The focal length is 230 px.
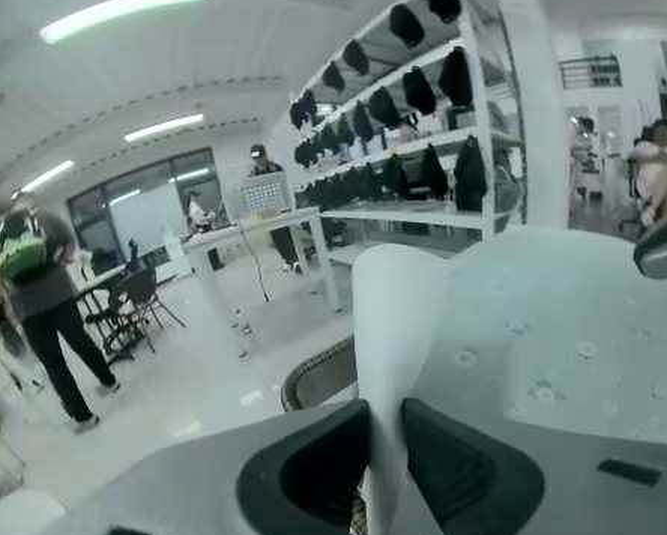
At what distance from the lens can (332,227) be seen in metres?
3.221

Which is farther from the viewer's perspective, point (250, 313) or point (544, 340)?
point (250, 313)

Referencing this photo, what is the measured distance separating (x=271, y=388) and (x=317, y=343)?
398 millimetres

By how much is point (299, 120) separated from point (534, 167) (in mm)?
2083

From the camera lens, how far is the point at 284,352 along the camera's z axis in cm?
137.1

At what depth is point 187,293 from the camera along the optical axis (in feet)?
10.645

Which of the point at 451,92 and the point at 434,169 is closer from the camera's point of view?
the point at 451,92

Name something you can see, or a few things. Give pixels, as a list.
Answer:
- white cloth [397,344]

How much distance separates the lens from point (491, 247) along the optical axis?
0.415m

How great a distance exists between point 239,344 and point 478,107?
71.96 inches

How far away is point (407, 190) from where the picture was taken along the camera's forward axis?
4.214 ft

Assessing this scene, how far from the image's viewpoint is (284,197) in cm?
153.6

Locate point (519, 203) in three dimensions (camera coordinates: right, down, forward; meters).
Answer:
(1.041, -0.401, 1.014)

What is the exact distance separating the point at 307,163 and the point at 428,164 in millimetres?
1556

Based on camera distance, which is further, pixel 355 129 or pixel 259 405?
pixel 355 129

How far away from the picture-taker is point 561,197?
2.720 feet

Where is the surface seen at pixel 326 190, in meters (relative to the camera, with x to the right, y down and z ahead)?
(-0.074, -0.713, 2.073)

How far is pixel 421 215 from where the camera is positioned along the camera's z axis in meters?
1.264
